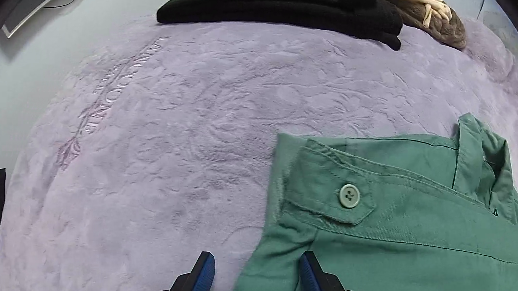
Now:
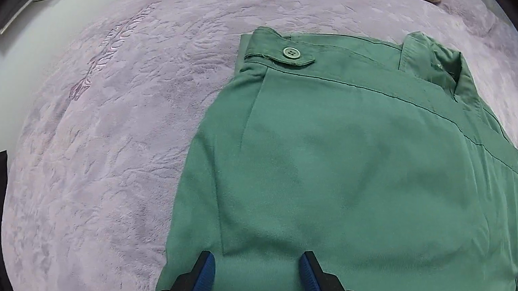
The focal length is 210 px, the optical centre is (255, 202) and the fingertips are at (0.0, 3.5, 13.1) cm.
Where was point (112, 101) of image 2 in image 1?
[104, 194]
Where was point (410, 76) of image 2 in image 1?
[463, 197]
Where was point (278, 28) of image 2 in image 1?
[324, 116]
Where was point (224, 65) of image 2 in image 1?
[253, 180]
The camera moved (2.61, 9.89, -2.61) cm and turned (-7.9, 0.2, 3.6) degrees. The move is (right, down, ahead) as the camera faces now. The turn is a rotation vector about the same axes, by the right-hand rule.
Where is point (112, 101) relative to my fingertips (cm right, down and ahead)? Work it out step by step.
Same point in image 1: (104, 194)
Lens distortion: too large to triangulate
Depth ≈ 17.8 cm
Right of the camera ≈ -16.5 cm
Down from the camera ≈ -11.7 cm
Offset = (right, down, depth) - fingertips = (-16.5, -11.7, 17.8) - (0.0, 3.5, 13.1) = (-16.5, -15.2, 4.7) cm
Is that point where the fingertips would close? no
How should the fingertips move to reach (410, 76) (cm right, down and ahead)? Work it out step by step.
Same point in image 1: (463, 197)
Lens distortion: too large to triangulate
Depth ≈ 14.6 cm
Right of the camera ≈ 16.6 cm
Down from the camera ≈ -13.6 cm
Offset = (right, down, depth) - fingertips = (16.6, -13.6, 14.6) - (0.0, 3.5, 13.1) = (16.6, -17.1, 1.5) cm
Is that point where the fingertips would close? no
